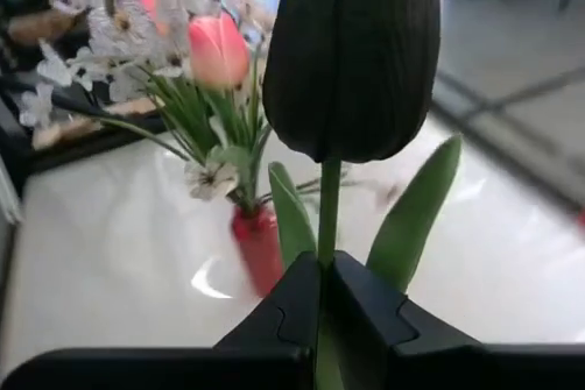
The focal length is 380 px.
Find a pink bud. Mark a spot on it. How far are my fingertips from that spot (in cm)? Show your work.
Where the fingertips would meet: pixel (330, 272), depth ≈ 10.9 cm
Pink bud: pixel (219, 52), depth ≈ 21.0 cm
Forward = object depth - fingertip depth = 21.0 - 10.9 = 10.1 cm
Right of the fingertips ≈ -5.1 cm
Down from the fingertips ≈ -10.4 cm
Straight-line distance = √(forward² + right² + down²) = √(10.1² + (-5.1)² + (-10.4)²) = 15.4 cm
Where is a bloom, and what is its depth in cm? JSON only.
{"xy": [354, 50], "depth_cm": 8.1}
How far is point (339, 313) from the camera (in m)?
0.089
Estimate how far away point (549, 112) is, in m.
1.887
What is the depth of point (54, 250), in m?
0.581
